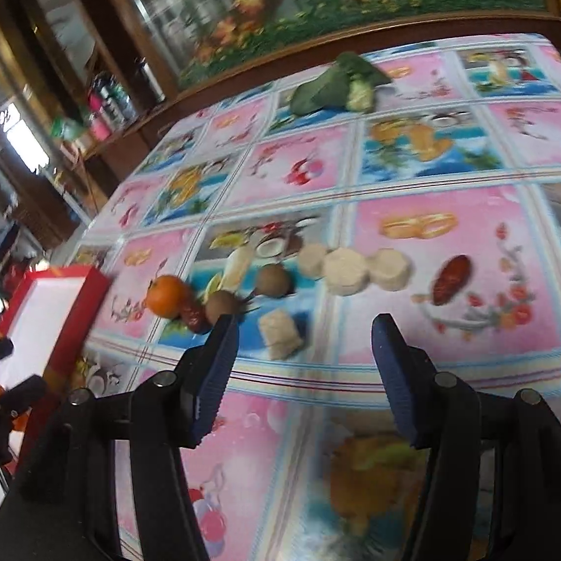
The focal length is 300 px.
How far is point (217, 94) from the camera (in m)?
1.250
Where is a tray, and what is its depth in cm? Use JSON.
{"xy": [75, 314], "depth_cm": 24.5}
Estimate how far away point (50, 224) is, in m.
2.767
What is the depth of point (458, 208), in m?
0.193
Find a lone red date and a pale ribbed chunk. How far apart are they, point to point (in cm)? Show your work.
Lone red date: pixel (449, 277), depth ≈ 14.9 cm
Pale ribbed chunk: pixel (280, 334), depth ≈ 15.6 cm
Difference across the image ≈ 9.6 cm
Depth difference = 15.6 - 14.9 = 0.7 cm
Distance = √(difference across the image² + depth difference²) = √(9.6² + 0.7²) = 9.6 cm
